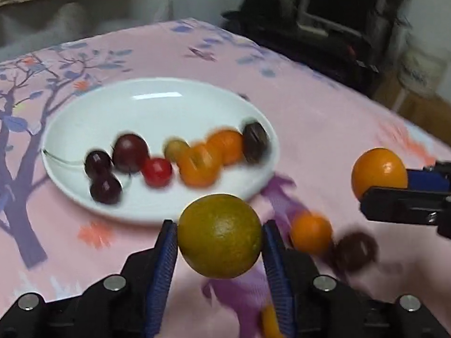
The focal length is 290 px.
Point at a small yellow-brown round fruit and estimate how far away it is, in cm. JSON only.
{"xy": [218, 229], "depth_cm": 11.1}
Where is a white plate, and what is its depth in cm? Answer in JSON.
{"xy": [157, 109], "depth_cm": 38.6}
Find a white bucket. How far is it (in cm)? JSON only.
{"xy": [423, 64], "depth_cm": 106.5}
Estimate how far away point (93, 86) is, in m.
0.420
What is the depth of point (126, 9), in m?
1.036
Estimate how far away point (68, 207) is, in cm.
24.3
